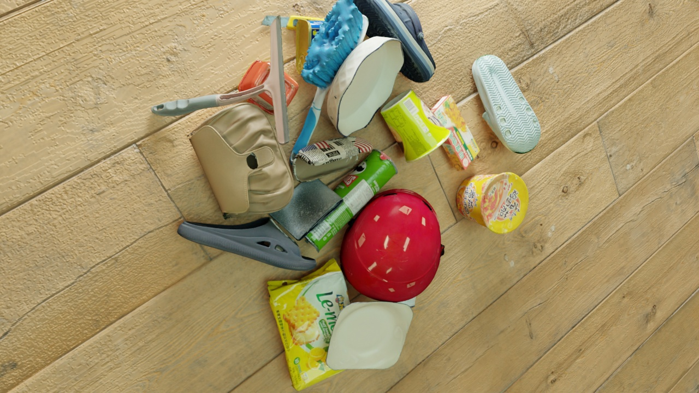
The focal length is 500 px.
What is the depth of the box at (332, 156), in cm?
97.0
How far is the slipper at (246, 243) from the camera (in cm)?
92.4
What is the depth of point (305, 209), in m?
0.96
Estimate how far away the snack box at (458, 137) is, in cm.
112.3
